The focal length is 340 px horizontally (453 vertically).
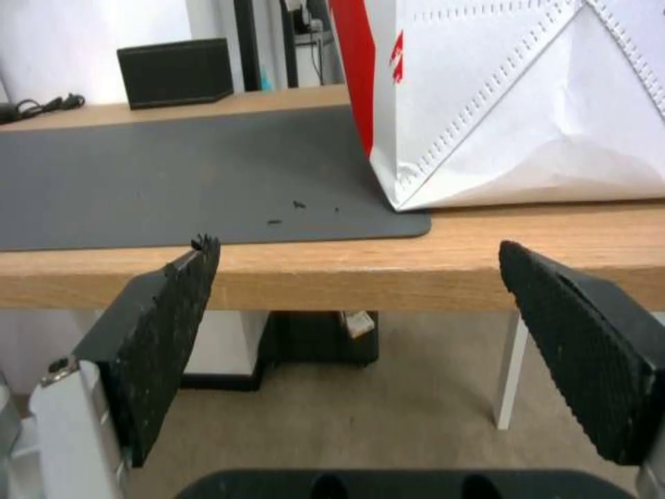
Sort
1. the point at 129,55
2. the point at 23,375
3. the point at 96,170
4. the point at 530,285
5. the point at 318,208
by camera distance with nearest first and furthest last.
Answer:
the point at 530,285
the point at 318,208
the point at 96,170
the point at 129,55
the point at 23,375

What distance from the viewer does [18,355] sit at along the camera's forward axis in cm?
123.8

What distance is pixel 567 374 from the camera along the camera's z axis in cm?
9.0

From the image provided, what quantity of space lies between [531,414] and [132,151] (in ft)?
4.071

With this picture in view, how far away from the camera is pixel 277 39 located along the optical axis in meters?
1.357

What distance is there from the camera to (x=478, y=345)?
1324 millimetres

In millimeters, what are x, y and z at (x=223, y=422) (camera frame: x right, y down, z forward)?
(-379, 449, 1141)

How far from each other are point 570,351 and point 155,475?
124.0 cm

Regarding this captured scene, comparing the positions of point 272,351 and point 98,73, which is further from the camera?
point 272,351

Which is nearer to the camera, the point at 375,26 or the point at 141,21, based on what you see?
the point at 375,26

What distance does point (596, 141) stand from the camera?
0.713 feet

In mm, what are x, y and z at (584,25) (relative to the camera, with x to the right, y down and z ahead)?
(152, -100, 201)

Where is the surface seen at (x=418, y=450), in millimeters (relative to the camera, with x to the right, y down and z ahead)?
(257, 467, 1020)

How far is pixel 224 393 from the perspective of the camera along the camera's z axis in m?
1.226

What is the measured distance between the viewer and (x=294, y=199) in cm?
29.6

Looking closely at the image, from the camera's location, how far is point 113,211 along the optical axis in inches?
12.68

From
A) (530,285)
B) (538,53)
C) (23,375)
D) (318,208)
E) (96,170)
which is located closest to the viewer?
(530,285)

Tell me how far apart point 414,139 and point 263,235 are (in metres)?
0.120

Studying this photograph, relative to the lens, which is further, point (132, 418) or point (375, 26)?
point (375, 26)

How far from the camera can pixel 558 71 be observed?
20.9 centimetres

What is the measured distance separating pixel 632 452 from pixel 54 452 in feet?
0.390

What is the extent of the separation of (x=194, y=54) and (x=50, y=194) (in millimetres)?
424

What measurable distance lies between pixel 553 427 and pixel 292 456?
835mm
